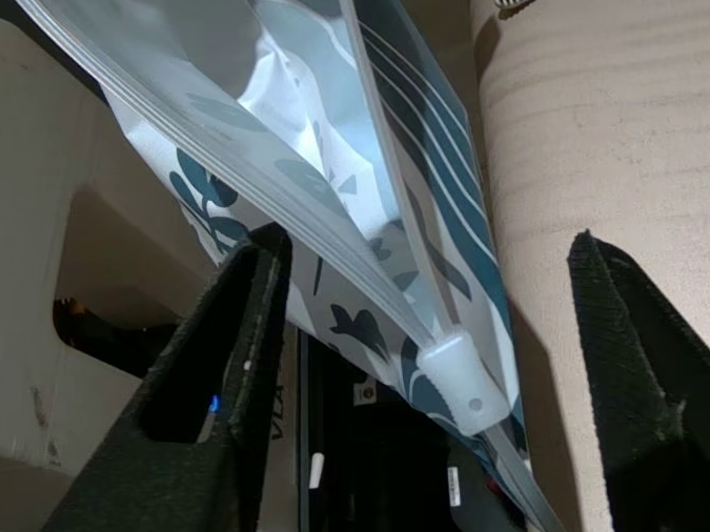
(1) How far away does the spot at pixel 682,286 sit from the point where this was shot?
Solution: 230 mm
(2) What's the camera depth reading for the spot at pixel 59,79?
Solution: 250 mm
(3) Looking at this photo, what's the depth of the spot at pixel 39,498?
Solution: 244 mm
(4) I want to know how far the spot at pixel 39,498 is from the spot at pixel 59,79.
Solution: 151 mm
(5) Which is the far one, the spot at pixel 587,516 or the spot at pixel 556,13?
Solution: The spot at pixel 556,13
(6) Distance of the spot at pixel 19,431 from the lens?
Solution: 207 mm
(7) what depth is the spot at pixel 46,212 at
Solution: 233 mm
